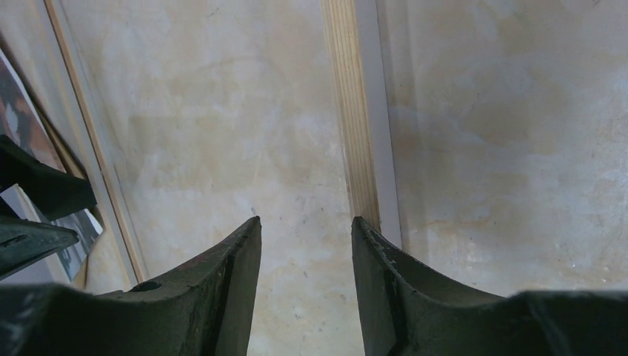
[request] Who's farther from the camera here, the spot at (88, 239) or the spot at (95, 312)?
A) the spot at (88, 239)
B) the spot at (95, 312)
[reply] A
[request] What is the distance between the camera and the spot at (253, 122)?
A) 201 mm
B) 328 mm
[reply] A
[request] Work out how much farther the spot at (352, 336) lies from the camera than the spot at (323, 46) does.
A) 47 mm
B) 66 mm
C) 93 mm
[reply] A
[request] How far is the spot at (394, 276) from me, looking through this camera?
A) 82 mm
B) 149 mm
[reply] A
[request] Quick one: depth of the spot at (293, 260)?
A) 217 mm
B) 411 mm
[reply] A
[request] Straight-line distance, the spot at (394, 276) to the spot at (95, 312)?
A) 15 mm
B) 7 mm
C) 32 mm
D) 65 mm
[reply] D
